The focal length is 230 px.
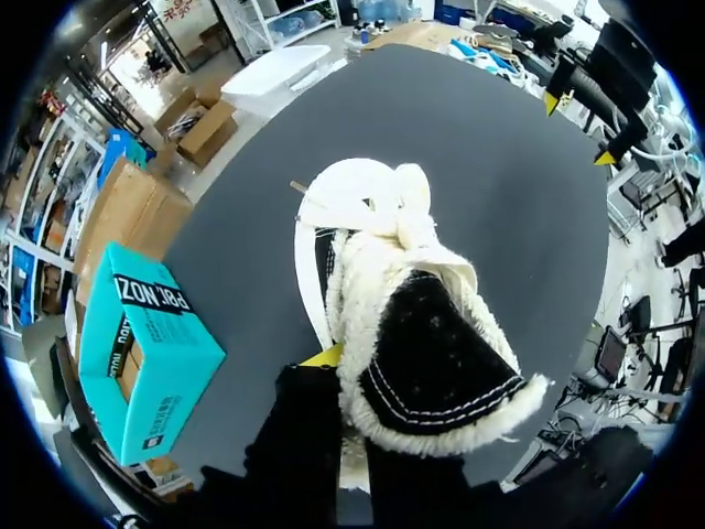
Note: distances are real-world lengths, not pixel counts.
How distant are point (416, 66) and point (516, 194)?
0.39m

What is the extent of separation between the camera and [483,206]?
284 mm

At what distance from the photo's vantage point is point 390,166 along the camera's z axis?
1.050 ft

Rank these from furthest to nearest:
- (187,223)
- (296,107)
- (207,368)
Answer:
(296,107), (187,223), (207,368)

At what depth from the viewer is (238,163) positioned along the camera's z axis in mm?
375

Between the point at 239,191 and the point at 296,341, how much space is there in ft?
0.87

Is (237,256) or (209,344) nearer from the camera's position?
(209,344)

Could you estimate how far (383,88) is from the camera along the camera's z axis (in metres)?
0.38

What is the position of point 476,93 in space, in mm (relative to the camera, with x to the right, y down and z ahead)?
(261, -355, 353)

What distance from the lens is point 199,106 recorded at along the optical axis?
1342 millimetres

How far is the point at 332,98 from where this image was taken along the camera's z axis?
1.276ft

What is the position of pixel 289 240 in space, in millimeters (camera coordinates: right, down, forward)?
(-90, -25, 310)

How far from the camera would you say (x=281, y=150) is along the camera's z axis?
0.36 m

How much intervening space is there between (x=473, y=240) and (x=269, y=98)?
66.2 cm

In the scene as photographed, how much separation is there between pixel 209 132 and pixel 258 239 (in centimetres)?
146.7

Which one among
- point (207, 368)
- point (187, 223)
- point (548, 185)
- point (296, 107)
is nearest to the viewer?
point (207, 368)

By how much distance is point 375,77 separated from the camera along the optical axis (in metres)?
0.40

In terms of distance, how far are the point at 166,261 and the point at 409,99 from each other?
562 mm

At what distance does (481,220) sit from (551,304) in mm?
158

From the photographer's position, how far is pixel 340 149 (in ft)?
1.12

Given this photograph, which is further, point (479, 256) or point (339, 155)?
point (339, 155)

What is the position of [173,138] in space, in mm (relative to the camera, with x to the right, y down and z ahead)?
(-1483, -989, 1276)

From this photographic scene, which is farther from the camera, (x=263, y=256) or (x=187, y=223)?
(x=187, y=223)
